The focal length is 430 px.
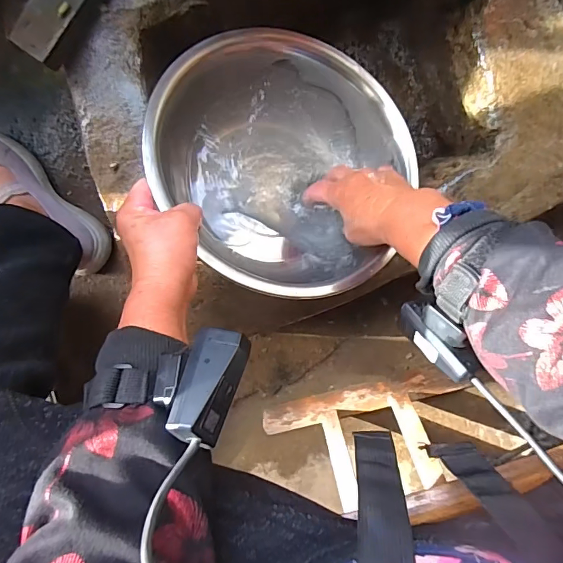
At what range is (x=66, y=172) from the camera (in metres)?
0.612

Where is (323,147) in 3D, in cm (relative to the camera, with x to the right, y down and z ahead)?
(4.8, -15.4, 49.0)

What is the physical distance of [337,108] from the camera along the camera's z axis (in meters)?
0.479

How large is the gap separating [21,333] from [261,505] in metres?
0.239

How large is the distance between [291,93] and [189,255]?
0.242m

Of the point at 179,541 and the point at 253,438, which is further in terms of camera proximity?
the point at 253,438

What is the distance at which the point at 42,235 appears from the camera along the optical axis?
471 millimetres

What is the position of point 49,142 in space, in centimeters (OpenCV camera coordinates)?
(-32.7, -19.7, 60.4)

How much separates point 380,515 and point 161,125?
346 millimetres

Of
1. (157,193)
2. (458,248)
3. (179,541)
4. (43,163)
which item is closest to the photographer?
(179,541)

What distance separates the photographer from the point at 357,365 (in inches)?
26.04

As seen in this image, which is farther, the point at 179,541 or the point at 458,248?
the point at 458,248

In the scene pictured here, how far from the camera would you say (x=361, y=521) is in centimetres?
26.3

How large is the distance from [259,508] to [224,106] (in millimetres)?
384

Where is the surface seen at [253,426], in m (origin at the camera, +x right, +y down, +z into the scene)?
(-0.043, 0.226, 0.671)

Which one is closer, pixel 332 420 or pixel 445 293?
pixel 445 293

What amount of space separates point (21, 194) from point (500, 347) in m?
0.547

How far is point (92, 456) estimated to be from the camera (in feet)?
0.776

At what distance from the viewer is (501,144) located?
470 mm

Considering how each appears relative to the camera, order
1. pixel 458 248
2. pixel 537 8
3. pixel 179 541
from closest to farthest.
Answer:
pixel 179 541 < pixel 458 248 < pixel 537 8

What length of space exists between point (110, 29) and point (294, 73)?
0.205 meters

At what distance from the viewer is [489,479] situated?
311mm

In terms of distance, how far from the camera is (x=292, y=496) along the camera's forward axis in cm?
34.8
